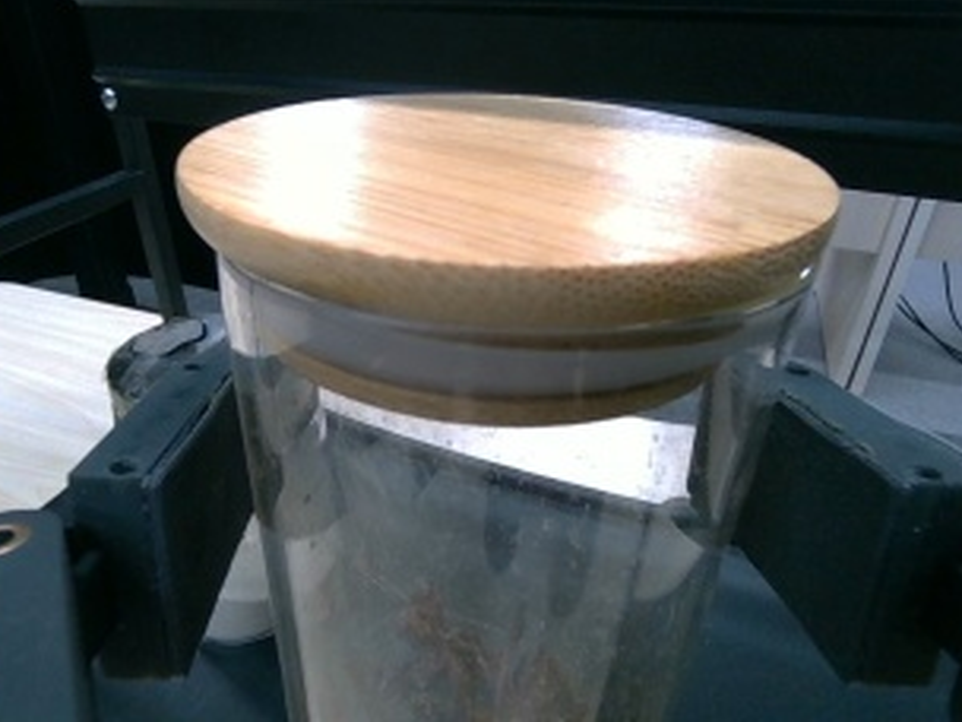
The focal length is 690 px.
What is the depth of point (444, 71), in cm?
23.3
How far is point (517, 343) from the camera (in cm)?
4.6
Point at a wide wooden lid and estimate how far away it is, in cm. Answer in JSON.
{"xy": [482, 210], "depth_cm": 5.2}
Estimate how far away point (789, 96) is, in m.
0.197
